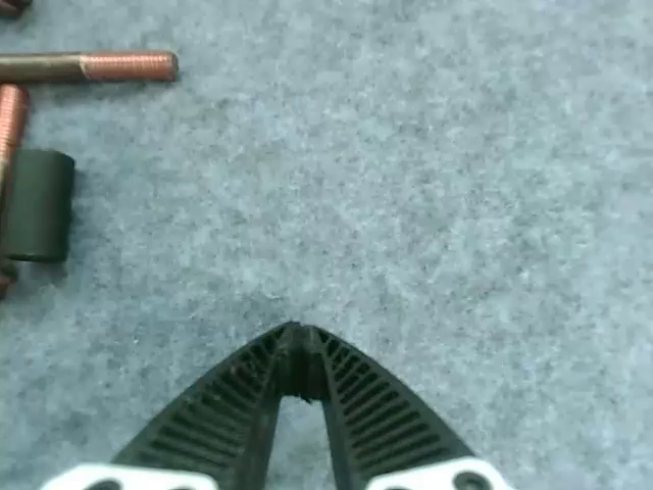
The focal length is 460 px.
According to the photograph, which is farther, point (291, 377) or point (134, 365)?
point (134, 365)

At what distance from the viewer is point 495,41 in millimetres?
152

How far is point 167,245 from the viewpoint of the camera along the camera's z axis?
0.482 ft

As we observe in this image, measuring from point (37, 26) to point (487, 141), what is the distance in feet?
0.531

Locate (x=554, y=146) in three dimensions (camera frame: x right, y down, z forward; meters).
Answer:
(0.068, -0.031, 0.145)

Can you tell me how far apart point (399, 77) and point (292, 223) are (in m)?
0.060

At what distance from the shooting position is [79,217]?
0.492 feet

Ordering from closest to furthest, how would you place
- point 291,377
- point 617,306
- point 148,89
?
point 291,377 → point 617,306 → point 148,89

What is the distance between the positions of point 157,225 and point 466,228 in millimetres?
98

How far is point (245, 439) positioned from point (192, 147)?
0.100 metres

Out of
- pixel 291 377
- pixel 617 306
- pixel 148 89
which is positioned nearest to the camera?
pixel 291 377

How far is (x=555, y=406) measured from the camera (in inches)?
5.18

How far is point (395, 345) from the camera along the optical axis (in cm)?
13.8

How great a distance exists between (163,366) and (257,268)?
41 mm

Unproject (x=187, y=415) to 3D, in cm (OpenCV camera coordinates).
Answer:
(-2.9, 3.3, 8.8)

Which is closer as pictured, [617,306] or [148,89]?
[617,306]

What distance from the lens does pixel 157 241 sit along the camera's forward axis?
147 millimetres

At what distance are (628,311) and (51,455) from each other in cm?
17.6

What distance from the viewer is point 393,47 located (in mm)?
154

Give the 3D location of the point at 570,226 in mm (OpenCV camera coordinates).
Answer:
(70, -6, 140)

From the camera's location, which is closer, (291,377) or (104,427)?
(291,377)

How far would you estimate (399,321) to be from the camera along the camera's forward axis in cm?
13.9

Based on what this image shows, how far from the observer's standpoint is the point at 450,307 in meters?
0.139
